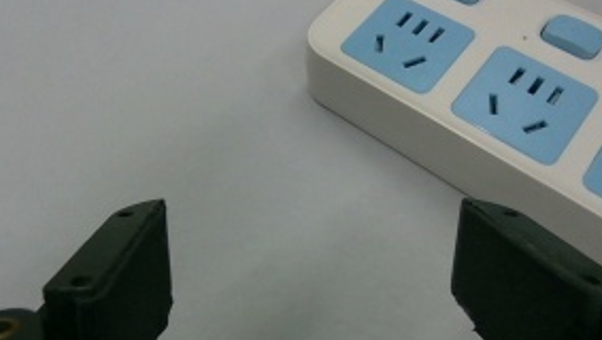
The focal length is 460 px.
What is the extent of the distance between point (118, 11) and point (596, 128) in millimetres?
197

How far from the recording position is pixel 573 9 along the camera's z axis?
0.167 m

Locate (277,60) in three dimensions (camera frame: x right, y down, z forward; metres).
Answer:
(-0.010, -0.046, 0.197)

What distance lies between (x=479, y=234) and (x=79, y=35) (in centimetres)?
19.4

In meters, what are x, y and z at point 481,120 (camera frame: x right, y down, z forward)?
(0.055, -0.015, 0.146)

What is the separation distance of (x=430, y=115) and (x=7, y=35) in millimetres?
192

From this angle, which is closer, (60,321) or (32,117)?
(60,321)

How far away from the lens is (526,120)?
0.145 m

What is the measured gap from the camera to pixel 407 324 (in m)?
0.145

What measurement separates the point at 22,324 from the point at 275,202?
0.108m

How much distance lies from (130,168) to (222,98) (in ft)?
0.152

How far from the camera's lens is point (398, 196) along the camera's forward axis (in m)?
0.166

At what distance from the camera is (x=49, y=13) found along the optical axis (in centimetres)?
21.4

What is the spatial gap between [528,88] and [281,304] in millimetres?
105

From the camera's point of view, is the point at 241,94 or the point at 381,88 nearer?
the point at 381,88

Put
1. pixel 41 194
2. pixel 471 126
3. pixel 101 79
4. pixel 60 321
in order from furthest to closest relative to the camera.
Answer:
pixel 101 79
pixel 41 194
pixel 471 126
pixel 60 321

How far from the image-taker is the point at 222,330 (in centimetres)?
14.4

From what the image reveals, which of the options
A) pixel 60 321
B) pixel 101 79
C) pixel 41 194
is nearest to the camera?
pixel 60 321

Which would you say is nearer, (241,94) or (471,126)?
(471,126)

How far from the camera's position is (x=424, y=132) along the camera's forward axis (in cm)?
15.4

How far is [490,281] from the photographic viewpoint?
0.285ft

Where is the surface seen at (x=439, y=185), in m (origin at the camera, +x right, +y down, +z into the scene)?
(0.049, 0.006, 0.168)

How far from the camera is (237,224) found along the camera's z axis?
16.2 centimetres
